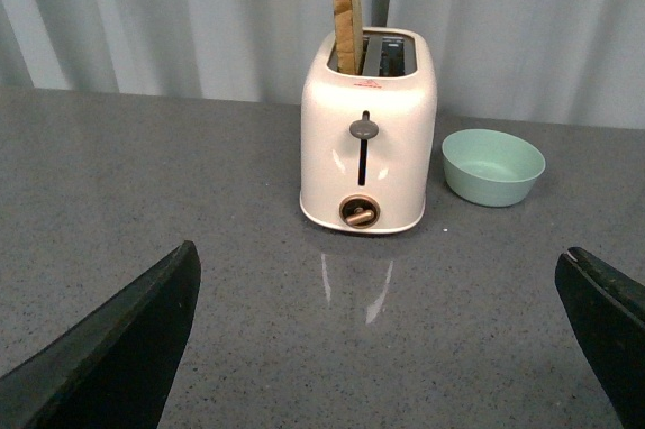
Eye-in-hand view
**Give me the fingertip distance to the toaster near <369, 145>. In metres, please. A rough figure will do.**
Estimated at 0.29 m.

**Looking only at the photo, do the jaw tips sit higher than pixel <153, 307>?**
Yes.

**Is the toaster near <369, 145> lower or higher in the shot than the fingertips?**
The toaster near <369, 145> is higher in the shot.

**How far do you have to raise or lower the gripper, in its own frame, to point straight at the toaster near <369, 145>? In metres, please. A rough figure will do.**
Move the gripper 0.11 m down.

